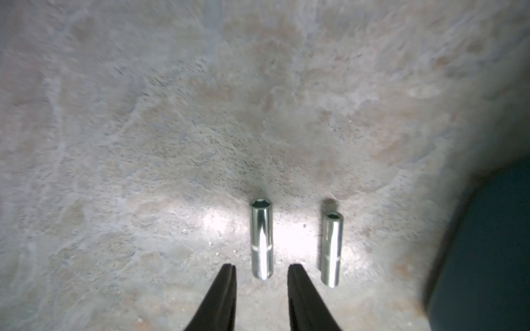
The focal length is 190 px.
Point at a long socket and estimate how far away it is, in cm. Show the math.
Position in the image: (261, 238)
Edges: (260, 198), (262, 279)
Span in pixels = sqrt((262 - 260)^2 + (279 - 198)^2) = 81 px
Real span: about 5.7 cm
Depth = focal length * real span / span in pixels = 190 * 5.7 / 81 = 13.4 cm
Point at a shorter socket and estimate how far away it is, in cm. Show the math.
Position in the image: (331, 249)
Edges: (329, 286), (333, 212)
Span in pixels = sqrt((333 - 329)^2 + (286 - 212)^2) = 74 px
Real span: about 4.8 cm
Depth = focal length * real span / span in pixels = 190 * 4.8 / 74 = 12.3 cm
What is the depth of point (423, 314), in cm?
13.9
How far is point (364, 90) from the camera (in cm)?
10.2
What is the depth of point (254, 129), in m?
0.110
